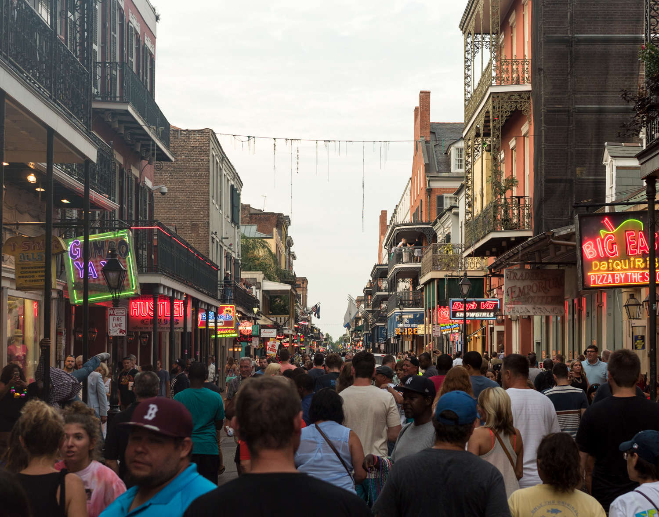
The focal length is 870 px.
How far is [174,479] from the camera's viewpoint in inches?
133

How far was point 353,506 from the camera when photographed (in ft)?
9.18

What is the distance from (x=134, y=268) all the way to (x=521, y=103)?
12892mm

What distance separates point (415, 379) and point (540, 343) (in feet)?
73.4

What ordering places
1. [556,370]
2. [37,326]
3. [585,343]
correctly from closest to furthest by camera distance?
[556,370], [37,326], [585,343]

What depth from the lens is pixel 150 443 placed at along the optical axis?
3.25 meters

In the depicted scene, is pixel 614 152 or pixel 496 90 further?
pixel 496 90

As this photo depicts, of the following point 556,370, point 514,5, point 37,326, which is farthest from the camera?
point 514,5

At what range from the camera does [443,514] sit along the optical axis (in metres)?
4.13

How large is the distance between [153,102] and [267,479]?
23617 mm

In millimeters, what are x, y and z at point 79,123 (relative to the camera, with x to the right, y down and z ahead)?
(-3585, -1933, 12438)

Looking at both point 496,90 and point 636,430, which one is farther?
point 496,90

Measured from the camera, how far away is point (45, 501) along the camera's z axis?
4293mm

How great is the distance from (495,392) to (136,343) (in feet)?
79.6

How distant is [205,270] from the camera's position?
32.3m

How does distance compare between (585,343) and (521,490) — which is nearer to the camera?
(521,490)

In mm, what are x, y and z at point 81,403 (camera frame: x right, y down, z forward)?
(-1703, 993, 5961)

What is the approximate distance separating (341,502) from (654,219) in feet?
31.3

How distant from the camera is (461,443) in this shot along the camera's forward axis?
4332 mm

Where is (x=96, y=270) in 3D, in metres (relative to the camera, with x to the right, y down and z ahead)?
(-4.62, 0.24, 17.25)

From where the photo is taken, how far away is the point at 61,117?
11398mm

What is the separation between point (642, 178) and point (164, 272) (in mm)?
14338

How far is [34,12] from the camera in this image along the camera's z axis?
34.7ft
